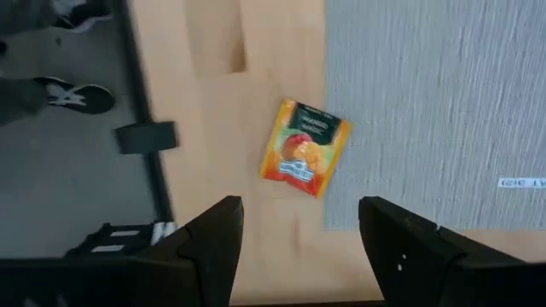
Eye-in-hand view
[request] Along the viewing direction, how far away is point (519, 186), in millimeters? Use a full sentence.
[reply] In camera coordinates, point (519, 186) has a depth of 262 mm.
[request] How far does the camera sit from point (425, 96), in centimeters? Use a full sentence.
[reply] Relative to the camera, point (425, 96) sits at a depth of 24.5 cm.
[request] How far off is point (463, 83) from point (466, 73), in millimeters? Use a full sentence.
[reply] Measured in 3D, the distance from point (466, 73) to point (463, 83) is 8 mm.
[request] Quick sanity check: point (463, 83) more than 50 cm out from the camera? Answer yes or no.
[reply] No.
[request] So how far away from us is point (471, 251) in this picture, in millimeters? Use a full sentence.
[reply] Point (471, 251) appears at a camera distance of 62 mm.
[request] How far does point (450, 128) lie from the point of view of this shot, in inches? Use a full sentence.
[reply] From the viewpoint of this photo, point (450, 128) is 9.9 in away.
